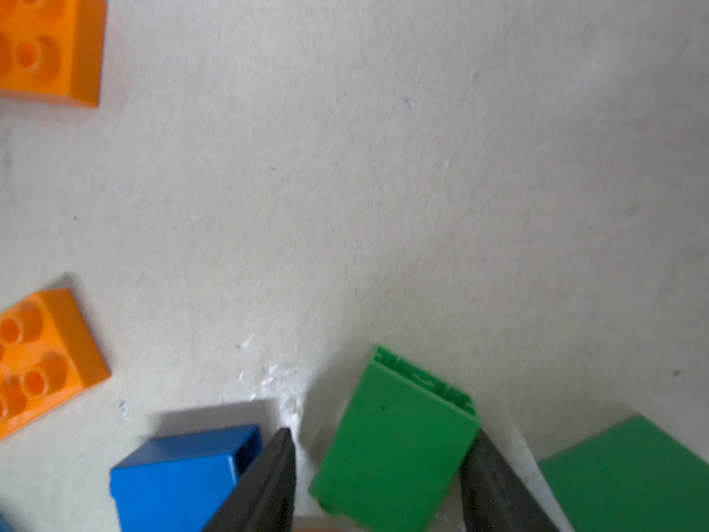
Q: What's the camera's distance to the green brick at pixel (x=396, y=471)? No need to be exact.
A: It's roughly 8 cm from the lens.
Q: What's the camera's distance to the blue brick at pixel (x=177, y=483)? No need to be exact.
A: It's roughly 10 cm from the lens.
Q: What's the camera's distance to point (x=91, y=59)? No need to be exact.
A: It's roughly 11 cm from the lens.
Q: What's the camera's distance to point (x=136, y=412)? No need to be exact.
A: It's roughly 11 cm from the lens.
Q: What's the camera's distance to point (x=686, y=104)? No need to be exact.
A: It's roughly 8 cm from the lens.
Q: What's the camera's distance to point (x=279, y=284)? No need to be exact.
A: It's roughly 10 cm from the lens.
